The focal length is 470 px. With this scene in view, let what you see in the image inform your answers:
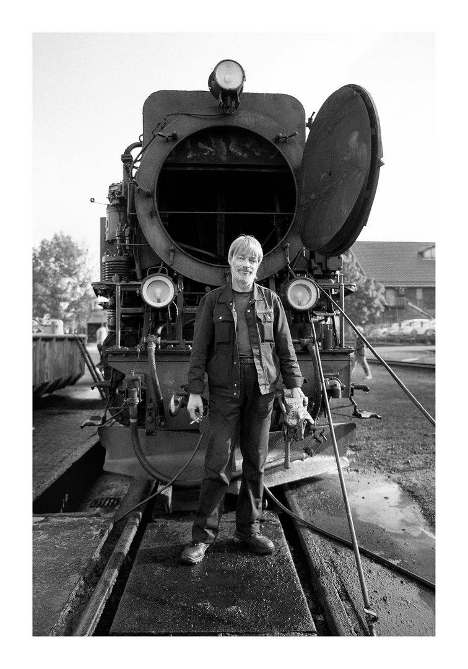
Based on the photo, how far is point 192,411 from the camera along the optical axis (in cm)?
250

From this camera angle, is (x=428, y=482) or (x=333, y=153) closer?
(x=333, y=153)

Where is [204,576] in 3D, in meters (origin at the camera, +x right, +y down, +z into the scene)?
(-0.15, 1.26, 2.44)

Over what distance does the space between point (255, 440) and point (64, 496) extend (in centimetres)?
261

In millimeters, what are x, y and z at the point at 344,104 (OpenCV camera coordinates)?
(697, -1452, 2955)

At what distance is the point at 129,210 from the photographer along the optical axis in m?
3.72

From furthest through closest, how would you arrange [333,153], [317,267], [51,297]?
[51,297] → [317,267] → [333,153]

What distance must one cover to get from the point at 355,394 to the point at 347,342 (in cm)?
1259

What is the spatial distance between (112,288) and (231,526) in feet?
6.41

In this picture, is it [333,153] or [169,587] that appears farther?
[333,153]

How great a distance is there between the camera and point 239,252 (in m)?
2.48

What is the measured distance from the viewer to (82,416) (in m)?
8.12

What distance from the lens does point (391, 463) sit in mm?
5066

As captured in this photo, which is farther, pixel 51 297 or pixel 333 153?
pixel 51 297

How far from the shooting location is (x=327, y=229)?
10.1 ft

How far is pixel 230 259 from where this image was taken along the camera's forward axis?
2553mm

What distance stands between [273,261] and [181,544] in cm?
207

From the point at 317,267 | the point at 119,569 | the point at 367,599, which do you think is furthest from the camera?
the point at 317,267

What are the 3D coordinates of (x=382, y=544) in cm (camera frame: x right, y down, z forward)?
(99, 141, 314)

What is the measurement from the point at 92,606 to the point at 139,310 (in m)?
2.02

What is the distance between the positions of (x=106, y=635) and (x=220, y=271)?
2.42 meters

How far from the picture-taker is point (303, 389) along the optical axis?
334cm

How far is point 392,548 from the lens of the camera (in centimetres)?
308
